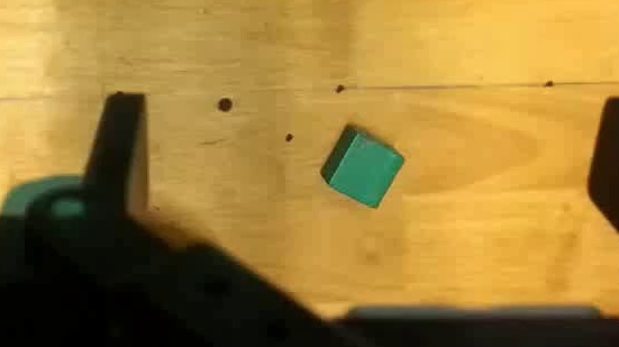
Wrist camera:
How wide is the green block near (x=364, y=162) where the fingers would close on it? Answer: 5 centimeters.
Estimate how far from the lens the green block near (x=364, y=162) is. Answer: 56 centimeters.
